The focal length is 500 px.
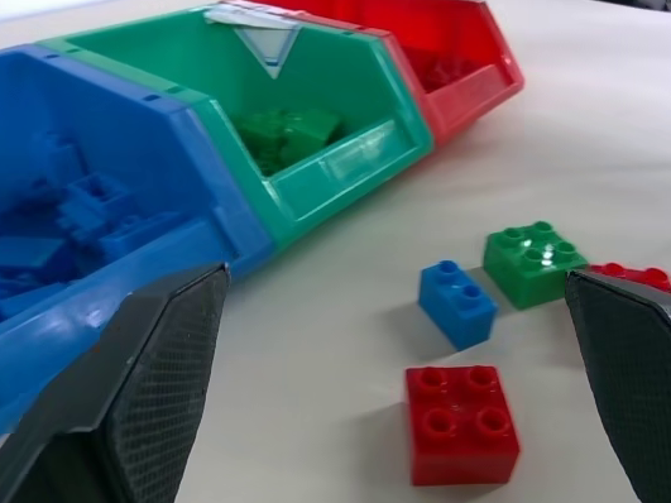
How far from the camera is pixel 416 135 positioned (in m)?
0.268

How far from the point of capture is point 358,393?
18.6cm

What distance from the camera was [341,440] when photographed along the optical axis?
170mm

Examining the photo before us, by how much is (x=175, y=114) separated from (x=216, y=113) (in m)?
0.017

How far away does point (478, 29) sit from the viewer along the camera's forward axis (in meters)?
0.354

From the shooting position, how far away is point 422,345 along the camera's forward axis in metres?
0.204

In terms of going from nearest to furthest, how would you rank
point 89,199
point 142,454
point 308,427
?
point 142,454 → point 308,427 → point 89,199

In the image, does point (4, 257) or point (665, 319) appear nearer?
point (665, 319)

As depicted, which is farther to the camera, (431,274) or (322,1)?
(322,1)

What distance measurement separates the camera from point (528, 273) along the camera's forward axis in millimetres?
210

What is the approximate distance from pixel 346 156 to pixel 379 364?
102 millimetres

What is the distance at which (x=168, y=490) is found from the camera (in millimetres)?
73

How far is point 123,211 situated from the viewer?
0.764 ft

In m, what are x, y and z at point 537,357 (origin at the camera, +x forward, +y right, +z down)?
(0.196, 0.082, 0.043)

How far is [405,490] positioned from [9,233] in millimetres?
225

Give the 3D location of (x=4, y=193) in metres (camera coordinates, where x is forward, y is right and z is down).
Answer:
(0.261, -0.168, -0.029)

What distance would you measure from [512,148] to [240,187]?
0.214 metres

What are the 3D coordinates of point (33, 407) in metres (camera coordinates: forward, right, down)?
(0.061, -0.036, 0.019)

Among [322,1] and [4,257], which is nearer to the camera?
[4,257]

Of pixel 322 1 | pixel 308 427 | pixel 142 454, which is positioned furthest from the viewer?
pixel 322 1

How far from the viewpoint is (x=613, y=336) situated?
0.082 m

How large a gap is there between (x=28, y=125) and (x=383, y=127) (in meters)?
0.181

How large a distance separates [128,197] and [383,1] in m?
0.270
